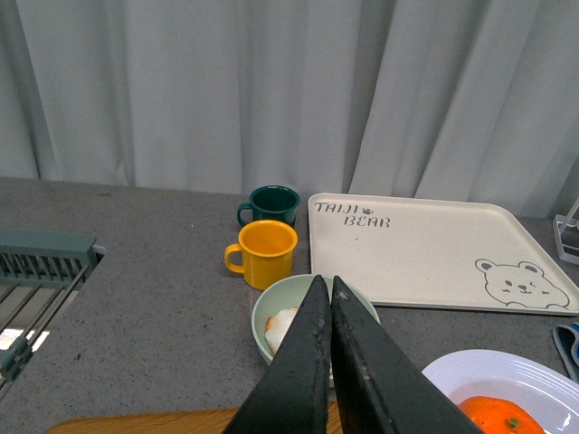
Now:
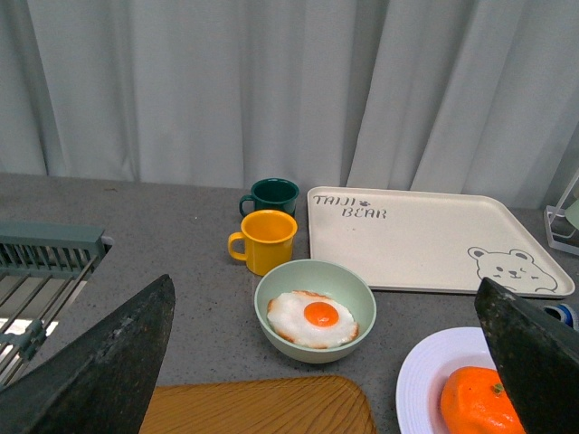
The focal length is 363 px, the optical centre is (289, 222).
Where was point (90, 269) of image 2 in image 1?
[82, 279]
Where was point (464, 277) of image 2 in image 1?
[472, 291]
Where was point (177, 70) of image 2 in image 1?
[174, 71]
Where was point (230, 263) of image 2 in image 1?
[227, 275]
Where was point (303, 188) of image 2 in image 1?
[304, 195]
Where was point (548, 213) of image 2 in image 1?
[558, 223]
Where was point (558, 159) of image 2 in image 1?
[569, 167]
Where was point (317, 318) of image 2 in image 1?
hidden
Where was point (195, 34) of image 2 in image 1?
[192, 35]
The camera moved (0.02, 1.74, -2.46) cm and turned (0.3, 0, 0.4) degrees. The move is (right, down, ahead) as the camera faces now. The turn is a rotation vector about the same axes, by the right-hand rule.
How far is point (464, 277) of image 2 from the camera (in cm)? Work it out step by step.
Match in image 1: (472, 291)
Lens distortion: small
Corrected for the turn = (472, 291) rotated by (-0.3, 0, -0.4) degrees = (473, 292)
Disparity in y = 292 − 277 = 15 px
Pixels from centre = 292 − 222 = 70 px
Depth = (focal length × move down − pixels from centre × move ahead) ÷ disparity = (363 × 1.74 − 70 × (-2.46)) ÷ 15 = (631.62 − (-172.2)) ÷ 15 = 803.82 ÷ 15 = 53.6 cm
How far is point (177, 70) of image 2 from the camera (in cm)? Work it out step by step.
Match in image 1: (174, 71)
Lens distortion: small
Corrected for the turn = (174, 71) rotated by (-0.3, 0, -0.4) degrees = (173, 74)
Disparity in x = 173 − 177 = -4 px, too small to triangulate
Depth by eye ≈ 60.2 cm
